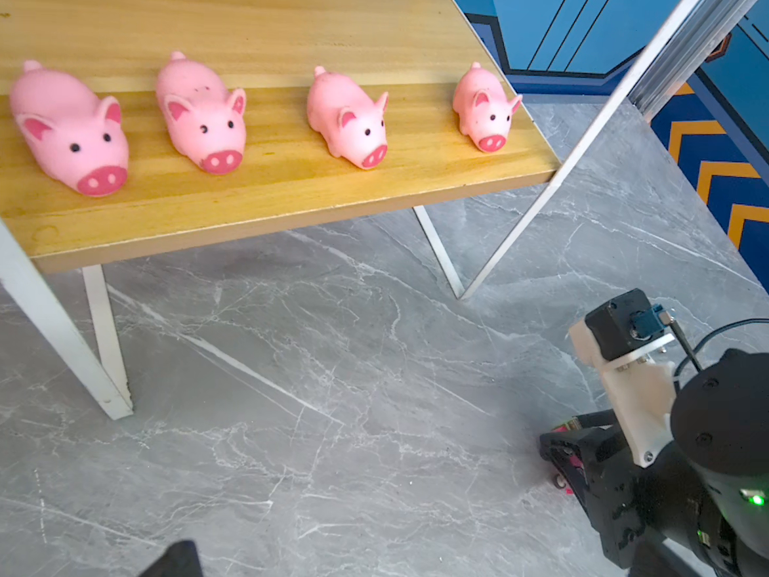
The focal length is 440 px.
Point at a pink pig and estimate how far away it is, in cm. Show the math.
Position in the image: (69, 125)
Opposite edges: (48, 174), (91, 91)
Apparent span = √((91 − 48)² + (174 − 91)²) = 93 px
Actual span ≈ 3.4 cm
Depth = focal length × actual span / apparent span = 440 × 3.4 / 93 = 16.1 cm
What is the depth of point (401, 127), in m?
0.26
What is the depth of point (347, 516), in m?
0.31
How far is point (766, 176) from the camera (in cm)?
63.9
